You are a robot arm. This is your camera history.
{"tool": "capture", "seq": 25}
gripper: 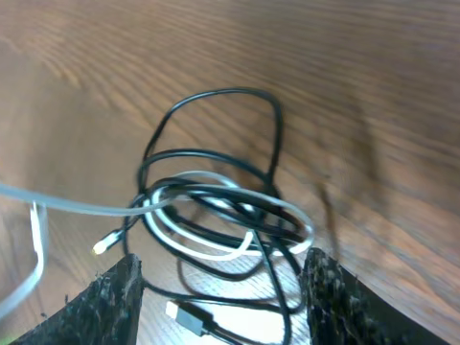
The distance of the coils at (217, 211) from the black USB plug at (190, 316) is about 10.2cm.
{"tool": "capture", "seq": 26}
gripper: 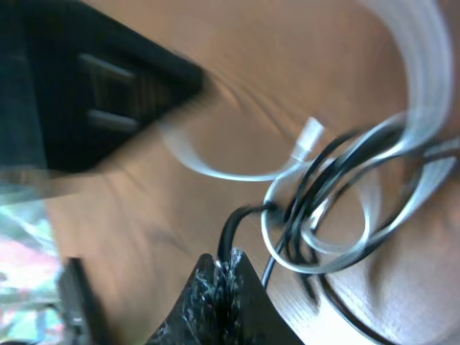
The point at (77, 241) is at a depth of 58.6cm.
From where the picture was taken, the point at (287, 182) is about 32.1cm away.
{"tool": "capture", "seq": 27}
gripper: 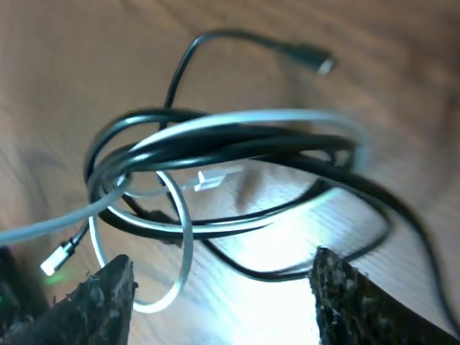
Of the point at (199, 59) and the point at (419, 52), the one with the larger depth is the point at (199, 59).
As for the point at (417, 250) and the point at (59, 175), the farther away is the point at (59, 175).
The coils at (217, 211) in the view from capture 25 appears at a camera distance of 21.5cm.
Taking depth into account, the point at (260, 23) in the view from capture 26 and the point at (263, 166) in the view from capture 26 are 19.3cm apart.
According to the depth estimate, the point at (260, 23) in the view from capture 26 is 39.9cm from the camera.
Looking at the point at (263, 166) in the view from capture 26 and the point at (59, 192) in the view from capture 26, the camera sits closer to the point at (263, 166) in the view from capture 26.
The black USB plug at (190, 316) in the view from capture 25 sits 25.3cm from the camera.
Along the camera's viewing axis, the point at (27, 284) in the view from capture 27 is 41.4cm out.
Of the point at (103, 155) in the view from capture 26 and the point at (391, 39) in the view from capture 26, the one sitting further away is the point at (391, 39) in the view from capture 26.
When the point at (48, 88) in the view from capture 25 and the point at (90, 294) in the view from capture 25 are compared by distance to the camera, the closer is the point at (90, 294) in the view from capture 25.
